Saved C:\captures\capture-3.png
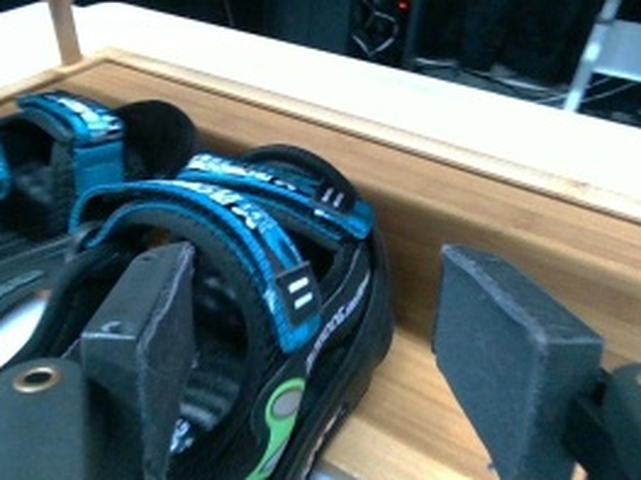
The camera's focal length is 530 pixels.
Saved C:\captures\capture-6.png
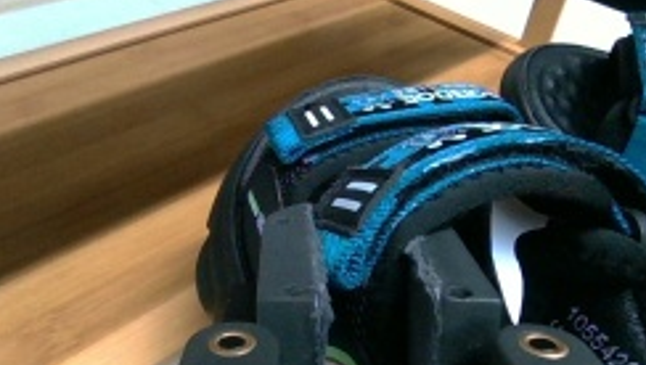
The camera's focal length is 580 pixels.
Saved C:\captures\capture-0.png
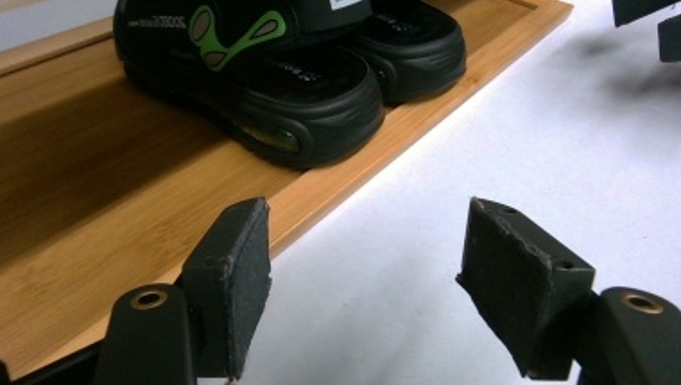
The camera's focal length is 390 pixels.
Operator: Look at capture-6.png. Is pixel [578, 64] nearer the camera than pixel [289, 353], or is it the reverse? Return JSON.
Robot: {"value": "pixel [289, 353]"}
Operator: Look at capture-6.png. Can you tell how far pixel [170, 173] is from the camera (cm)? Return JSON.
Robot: {"value_cm": 26.7}
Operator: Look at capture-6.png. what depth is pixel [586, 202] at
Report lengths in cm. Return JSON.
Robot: {"value_cm": 9.8}
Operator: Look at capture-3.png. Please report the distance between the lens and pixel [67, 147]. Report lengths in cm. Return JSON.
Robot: {"value_cm": 19.5}
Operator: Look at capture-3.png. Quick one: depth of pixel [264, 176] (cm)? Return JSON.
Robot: {"value_cm": 18.3}
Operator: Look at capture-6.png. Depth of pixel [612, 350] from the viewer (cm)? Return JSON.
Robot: {"value_cm": 8.9}
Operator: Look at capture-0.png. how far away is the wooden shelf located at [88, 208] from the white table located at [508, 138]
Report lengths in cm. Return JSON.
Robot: {"value_cm": 21.8}
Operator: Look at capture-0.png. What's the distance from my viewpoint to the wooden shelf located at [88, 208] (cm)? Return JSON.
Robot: {"value_cm": 17.0}
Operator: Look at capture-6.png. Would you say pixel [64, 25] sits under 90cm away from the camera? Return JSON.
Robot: {"value": true}
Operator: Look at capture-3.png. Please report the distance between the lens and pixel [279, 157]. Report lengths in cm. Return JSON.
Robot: {"value_cm": 20.5}
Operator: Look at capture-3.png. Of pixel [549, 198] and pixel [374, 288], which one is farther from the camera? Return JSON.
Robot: {"value": "pixel [549, 198]"}
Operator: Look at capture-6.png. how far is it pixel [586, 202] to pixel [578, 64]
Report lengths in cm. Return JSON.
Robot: {"value_cm": 15.5}
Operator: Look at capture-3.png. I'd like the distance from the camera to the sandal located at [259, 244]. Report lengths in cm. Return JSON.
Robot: {"value_cm": 12.9}
